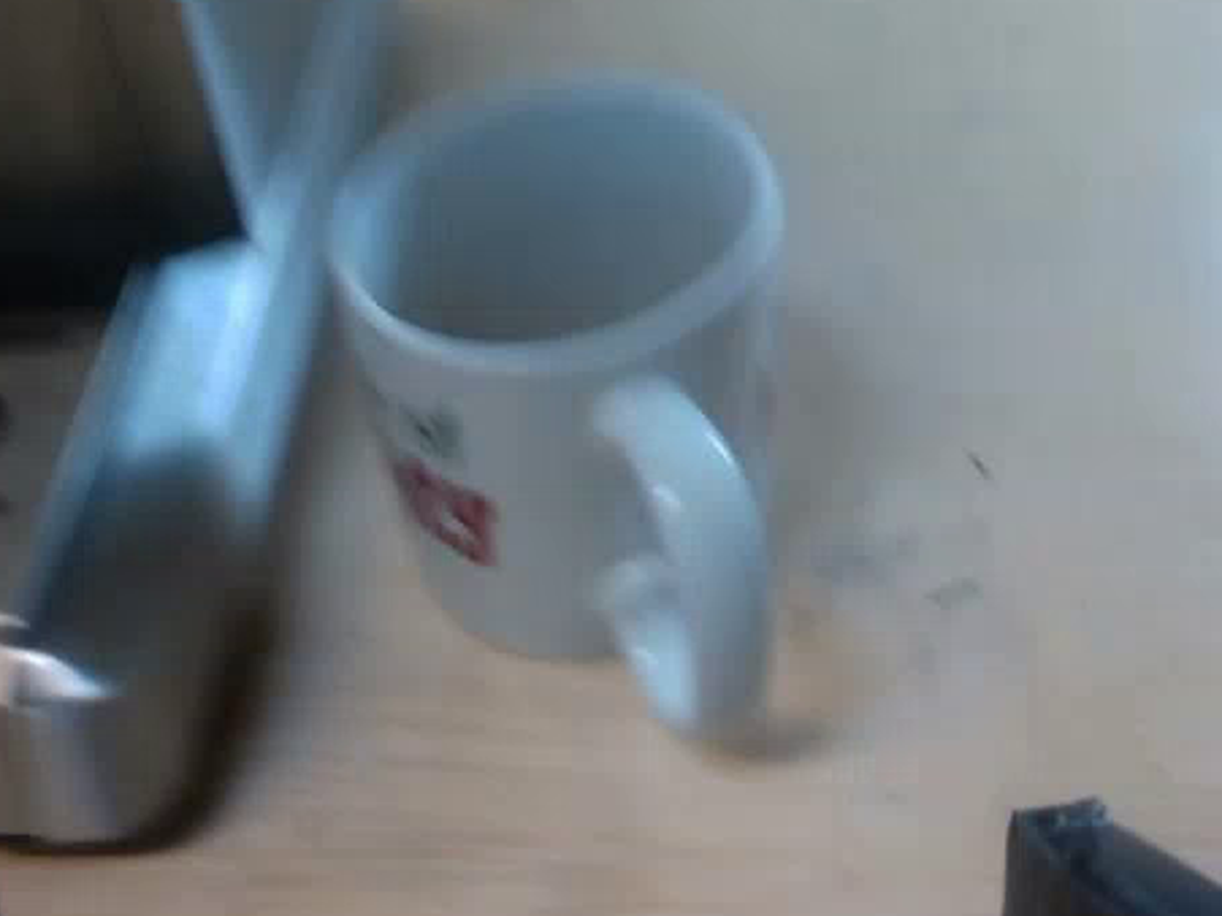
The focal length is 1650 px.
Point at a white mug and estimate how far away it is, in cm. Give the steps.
Position in the image: (559, 253)
Edge pixels: (542, 657), (561, 85)
Apparent size = √((561 − 542)² + (657 − 85)²) = 572 px
Physical size ≈ 11.6 cm
Depth = focal length × physical size ÷ apparent size = 1650 × 11.6 ÷ 572 = 33.5 cm
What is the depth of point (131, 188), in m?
0.369
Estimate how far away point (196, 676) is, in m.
0.327
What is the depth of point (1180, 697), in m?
0.327
